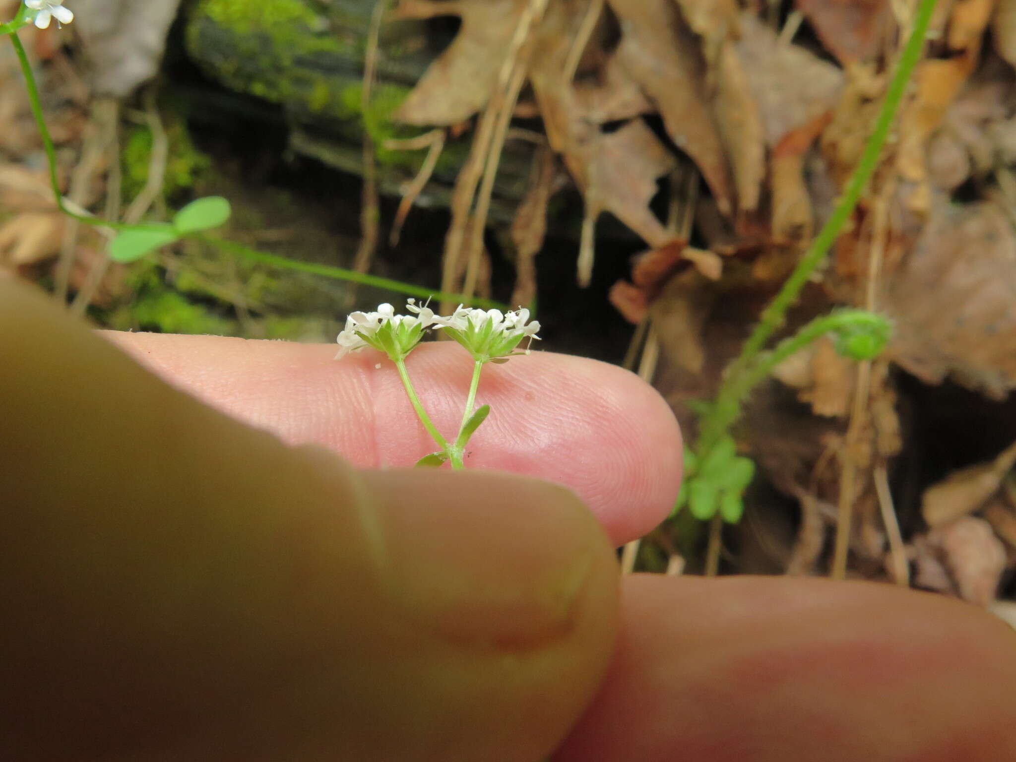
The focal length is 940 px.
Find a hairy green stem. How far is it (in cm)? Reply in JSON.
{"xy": [766, 367], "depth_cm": 10.1}
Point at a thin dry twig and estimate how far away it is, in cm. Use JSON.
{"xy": [858, 392], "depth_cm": 10.8}
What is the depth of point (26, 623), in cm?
4.6
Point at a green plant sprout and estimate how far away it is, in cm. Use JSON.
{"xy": [459, 327], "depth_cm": 8.6}
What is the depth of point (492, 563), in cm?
5.4
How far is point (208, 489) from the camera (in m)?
0.048
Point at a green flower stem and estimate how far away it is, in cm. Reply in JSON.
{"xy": [50, 143], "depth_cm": 9.4}
